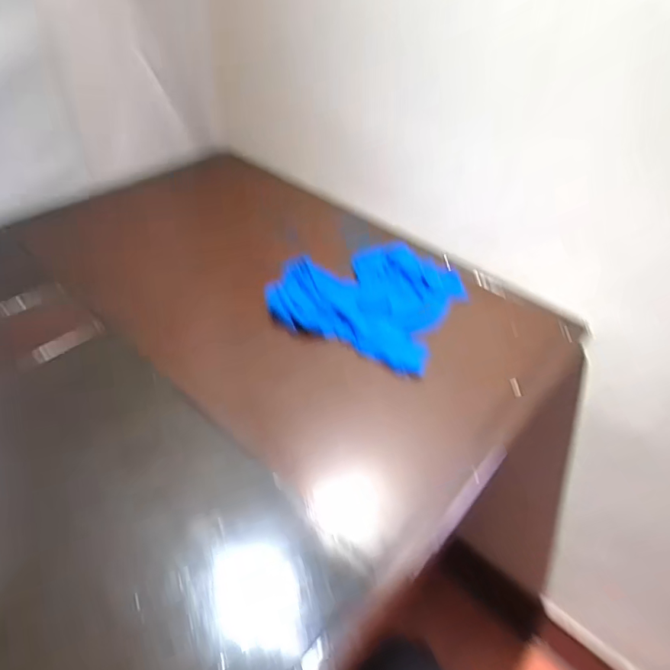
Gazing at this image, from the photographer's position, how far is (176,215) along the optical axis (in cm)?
99.6

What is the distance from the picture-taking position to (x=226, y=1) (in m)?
1.288

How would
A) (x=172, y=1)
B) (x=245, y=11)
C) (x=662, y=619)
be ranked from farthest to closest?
(x=245, y=11) → (x=662, y=619) → (x=172, y=1)

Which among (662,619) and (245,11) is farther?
(245,11)

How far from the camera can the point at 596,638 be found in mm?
863

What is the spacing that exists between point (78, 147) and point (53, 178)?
0.062 metres

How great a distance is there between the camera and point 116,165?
0.725m

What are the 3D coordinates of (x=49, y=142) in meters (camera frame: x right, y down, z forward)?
(-0.396, -0.267, 0.634)

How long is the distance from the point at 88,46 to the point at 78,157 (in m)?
0.146

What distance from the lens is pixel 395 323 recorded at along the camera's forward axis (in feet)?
1.669

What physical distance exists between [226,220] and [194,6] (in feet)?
1.238

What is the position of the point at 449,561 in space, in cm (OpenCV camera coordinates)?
(25.5, 50.2, 101.3)

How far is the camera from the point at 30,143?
0.622 metres

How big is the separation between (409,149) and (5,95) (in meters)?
0.714

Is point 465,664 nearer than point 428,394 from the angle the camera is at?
No

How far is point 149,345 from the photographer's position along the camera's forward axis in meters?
1.042

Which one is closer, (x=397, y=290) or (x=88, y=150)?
(x=397, y=290)

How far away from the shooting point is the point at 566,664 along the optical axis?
0.927 metres

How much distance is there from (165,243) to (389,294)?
660mm

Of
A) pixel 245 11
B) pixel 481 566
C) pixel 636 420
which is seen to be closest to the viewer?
pixel 636 420

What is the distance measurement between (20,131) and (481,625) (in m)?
1.254

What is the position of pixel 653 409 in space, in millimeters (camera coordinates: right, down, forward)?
(363, 85, 520)

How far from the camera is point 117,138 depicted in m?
0.713
